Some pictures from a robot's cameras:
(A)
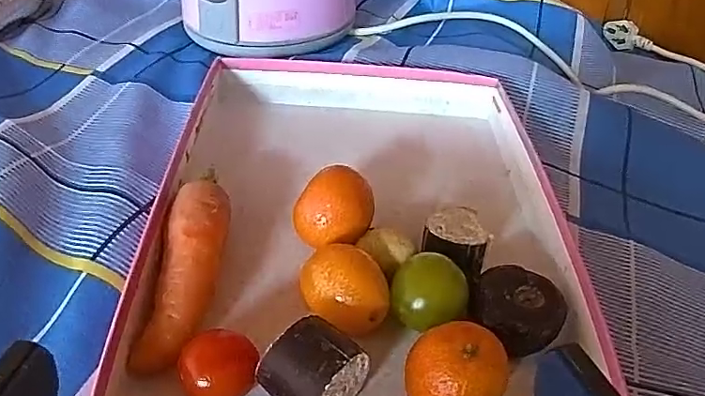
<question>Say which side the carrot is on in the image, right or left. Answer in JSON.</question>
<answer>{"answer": "left"}</answer>
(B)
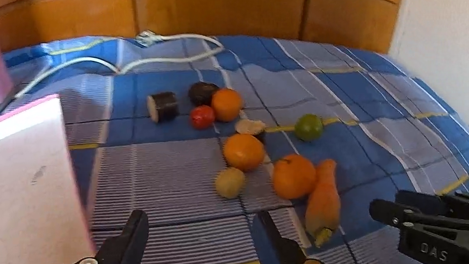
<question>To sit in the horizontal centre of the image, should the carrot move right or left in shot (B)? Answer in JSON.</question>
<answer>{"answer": "left"}</answer>
